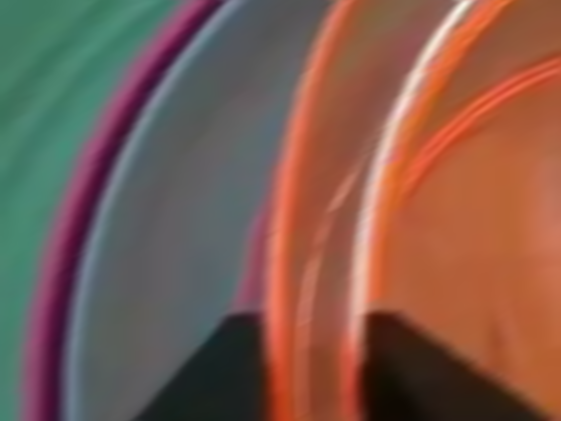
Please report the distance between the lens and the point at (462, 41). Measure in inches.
5.8
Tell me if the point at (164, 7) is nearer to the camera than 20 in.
Yes
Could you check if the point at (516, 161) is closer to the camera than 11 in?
Yes
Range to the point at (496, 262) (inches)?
5.7
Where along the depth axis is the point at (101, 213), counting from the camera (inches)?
5.3
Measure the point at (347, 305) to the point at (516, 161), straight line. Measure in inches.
1.7
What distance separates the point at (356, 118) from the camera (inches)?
5.4
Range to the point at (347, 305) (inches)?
5.0
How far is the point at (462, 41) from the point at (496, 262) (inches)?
1.4
